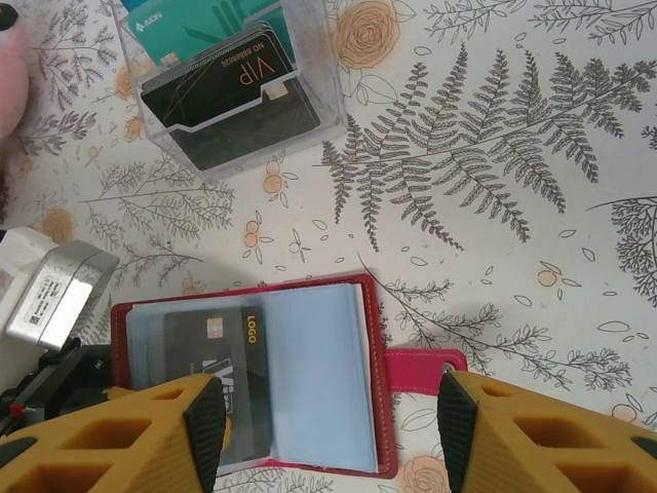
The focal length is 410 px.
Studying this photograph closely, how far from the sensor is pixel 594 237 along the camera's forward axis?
6.86 inches

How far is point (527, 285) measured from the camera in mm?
185

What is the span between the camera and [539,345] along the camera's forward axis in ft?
0.597

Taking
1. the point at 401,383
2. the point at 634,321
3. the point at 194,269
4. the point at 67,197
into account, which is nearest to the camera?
the point at 634,321

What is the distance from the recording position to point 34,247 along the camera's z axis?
177 millimetres

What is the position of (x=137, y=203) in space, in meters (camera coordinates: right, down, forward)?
(-0.141, -0.031, 0.295)

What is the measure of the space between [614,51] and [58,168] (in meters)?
0.389

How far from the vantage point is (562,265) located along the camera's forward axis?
7.05 inches

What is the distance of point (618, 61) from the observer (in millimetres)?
173

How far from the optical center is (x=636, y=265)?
0.550ft

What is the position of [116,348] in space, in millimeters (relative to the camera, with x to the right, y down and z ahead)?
(-115, 56, 216)

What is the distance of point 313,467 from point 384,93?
20.9 centimetres

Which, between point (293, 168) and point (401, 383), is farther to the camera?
point (293, 168)

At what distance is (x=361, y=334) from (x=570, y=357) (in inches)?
3.76

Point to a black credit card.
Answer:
[228,386]

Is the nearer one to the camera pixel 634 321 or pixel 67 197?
pixel 634 321

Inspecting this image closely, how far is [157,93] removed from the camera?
0.726ft

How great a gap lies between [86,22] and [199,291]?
0.819ft
